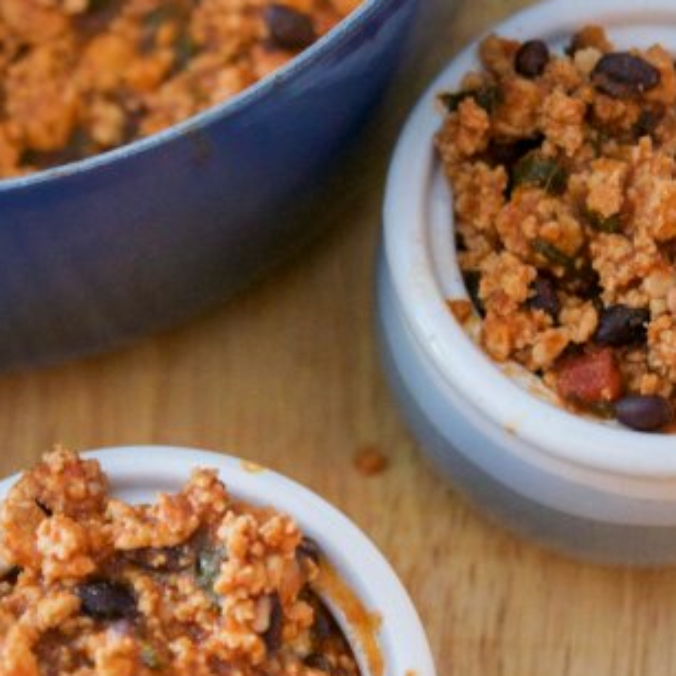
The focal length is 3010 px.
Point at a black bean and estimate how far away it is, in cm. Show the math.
Pixel: (164, 558)
Edge pixels: (124, 558), (192, 558)
Apparent size = 192 - 124 = 68 px
Physical size ≈ 1.4 cm
Depth = focal length * physical size / apparent size = 3010 * 1.4 / 68 = 62.0 cm
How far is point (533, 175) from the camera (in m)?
0.64
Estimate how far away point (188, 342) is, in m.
0.71
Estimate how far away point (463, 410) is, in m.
0.64
